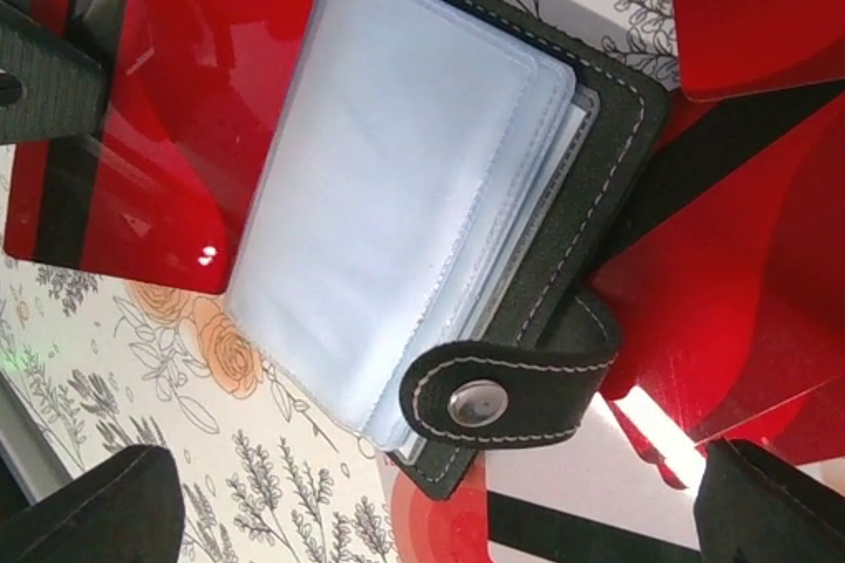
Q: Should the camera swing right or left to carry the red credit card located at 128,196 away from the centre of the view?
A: right
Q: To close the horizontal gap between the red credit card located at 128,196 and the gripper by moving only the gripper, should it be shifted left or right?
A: left
